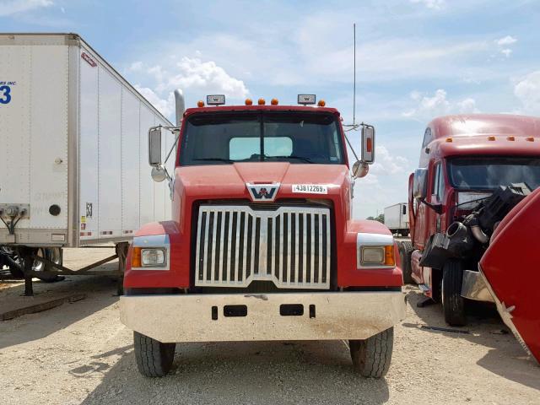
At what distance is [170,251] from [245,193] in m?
0.77

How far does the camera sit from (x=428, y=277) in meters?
8.33

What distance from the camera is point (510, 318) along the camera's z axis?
183 inches

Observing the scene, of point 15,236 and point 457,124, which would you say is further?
point 457,124

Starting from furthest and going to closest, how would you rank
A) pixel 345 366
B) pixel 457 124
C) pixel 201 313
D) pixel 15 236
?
pixel 457 124 > pixel 15 236 > pixel 345 366 > pixel 201 313

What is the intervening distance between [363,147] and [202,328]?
2856mm

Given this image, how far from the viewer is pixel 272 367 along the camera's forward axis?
517cm

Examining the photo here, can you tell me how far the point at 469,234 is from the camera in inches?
273

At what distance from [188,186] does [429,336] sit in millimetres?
3790

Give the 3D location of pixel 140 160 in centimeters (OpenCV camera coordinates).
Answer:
(-260, -84, 1091)

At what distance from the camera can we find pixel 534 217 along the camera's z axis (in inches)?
181

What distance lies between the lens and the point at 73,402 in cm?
431

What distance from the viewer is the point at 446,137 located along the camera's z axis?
8.95 metres

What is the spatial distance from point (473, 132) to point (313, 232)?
5.59m

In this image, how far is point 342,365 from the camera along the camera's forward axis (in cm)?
520

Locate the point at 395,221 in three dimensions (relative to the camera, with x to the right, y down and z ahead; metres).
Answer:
(8.72, 1.32, 37.88)

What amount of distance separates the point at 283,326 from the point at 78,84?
5292 mm

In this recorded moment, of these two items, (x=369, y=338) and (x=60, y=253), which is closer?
(x=369, y=338)

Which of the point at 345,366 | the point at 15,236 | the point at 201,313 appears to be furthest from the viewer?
the point at 15,236

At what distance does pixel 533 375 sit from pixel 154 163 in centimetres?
434

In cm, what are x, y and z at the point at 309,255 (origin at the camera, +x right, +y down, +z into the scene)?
(31, 42, 432)

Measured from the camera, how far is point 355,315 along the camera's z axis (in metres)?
4.21

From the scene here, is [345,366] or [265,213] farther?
[345,366]
